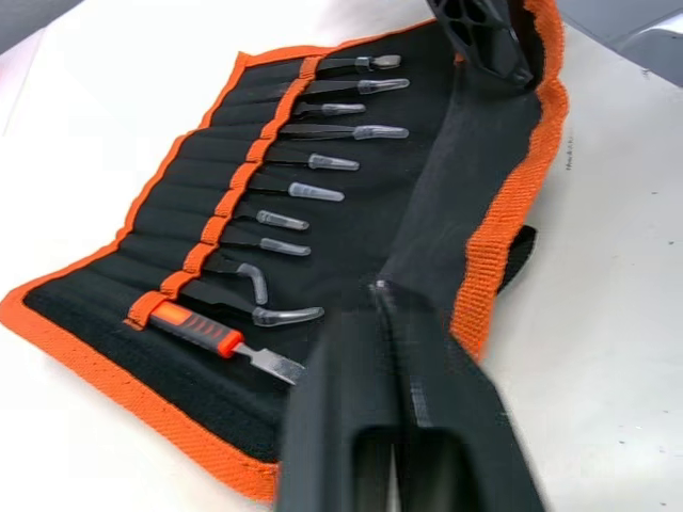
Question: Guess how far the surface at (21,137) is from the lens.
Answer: 361 millimetres

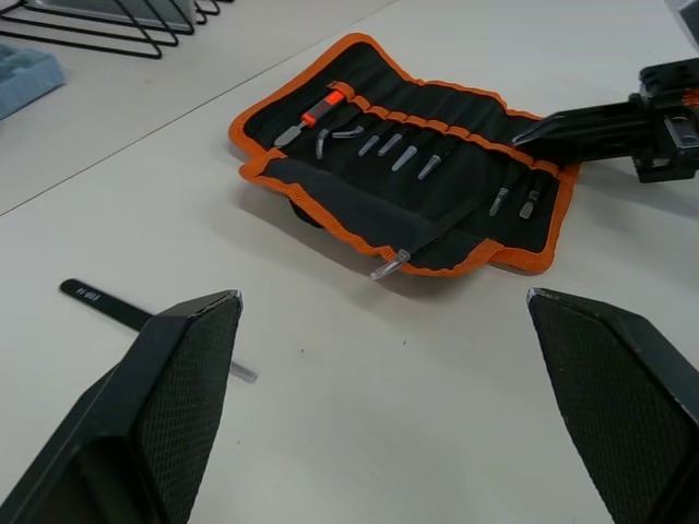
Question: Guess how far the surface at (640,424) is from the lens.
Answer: 64 millimetres

